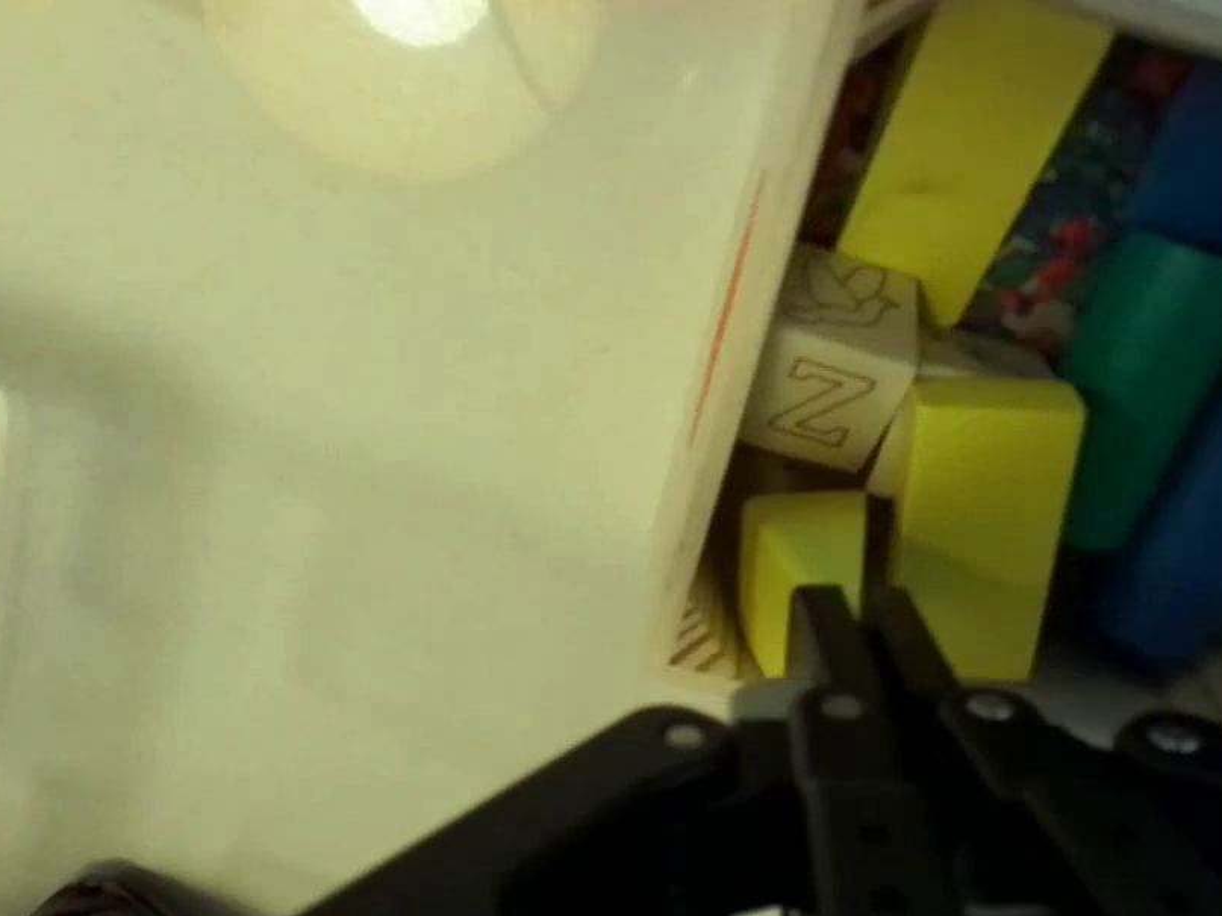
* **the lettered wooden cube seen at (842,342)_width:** 27mm
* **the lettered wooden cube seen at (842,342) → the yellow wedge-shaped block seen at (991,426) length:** 29mm
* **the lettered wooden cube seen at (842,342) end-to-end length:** 40mm
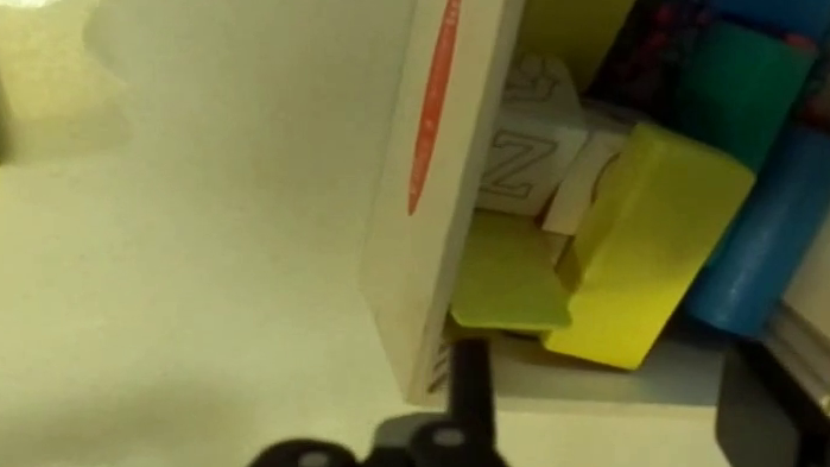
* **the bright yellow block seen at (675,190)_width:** 30mm
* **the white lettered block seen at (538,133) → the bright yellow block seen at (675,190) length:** 34mm
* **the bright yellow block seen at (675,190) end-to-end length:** 59mm
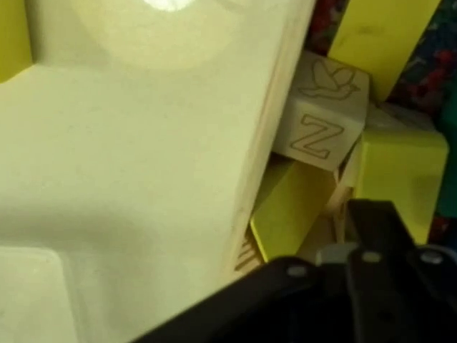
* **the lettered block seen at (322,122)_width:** 27mm
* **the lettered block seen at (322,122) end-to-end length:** 40mm
